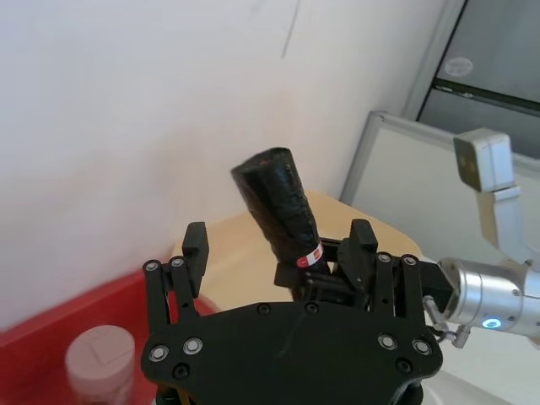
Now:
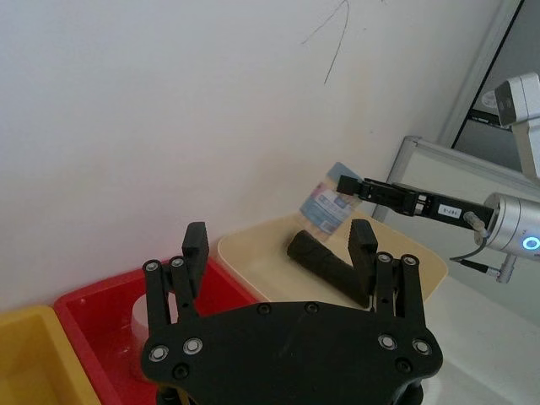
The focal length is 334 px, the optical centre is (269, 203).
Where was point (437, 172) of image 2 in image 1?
[405, 147]
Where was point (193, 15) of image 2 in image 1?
out of view
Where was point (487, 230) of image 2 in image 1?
moved
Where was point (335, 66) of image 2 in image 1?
[292, 38]
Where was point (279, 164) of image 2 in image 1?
[237, 153]
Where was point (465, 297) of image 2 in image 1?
hidden
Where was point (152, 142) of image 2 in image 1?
[72, 145]
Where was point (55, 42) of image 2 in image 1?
out of view
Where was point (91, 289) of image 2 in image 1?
[16, 328]
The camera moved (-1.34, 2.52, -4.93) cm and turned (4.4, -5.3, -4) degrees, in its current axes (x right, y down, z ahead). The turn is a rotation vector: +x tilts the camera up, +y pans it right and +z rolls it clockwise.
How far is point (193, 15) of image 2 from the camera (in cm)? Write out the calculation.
Same point in image 1: out of view, so can't triangulate
Depth by eye: about 30.5 cm
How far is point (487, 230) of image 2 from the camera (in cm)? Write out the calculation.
Same point in image 1: it moved, so can't triangulate
Depth by eye: about 31.7 cm
